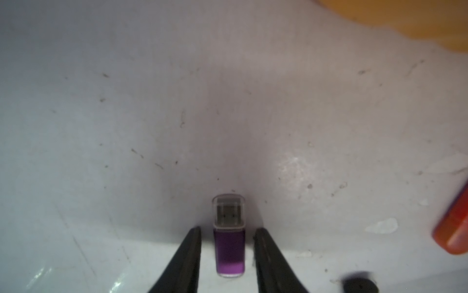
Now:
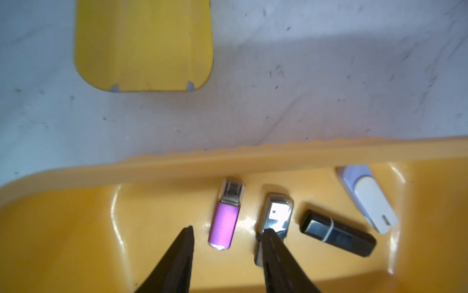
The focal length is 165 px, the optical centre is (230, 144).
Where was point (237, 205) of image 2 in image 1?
moved
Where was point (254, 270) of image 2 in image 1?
out of view
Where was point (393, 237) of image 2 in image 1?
out of view
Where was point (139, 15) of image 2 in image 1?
out of view
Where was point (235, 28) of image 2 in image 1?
out of view
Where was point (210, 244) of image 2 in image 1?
moved
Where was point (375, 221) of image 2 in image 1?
out of view
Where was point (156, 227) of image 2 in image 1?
out of view
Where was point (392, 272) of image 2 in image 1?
out of view
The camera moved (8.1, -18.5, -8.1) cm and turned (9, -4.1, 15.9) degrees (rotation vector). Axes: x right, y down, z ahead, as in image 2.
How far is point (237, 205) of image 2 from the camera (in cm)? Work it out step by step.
Same point in image 1: it moved, so can't triangulate
Depth by eye ≈ 11.5 cm
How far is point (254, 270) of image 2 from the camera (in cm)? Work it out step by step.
Same point in image 1: out of view, so can't triangulate
Depth by eye ≈ 13.3 cm
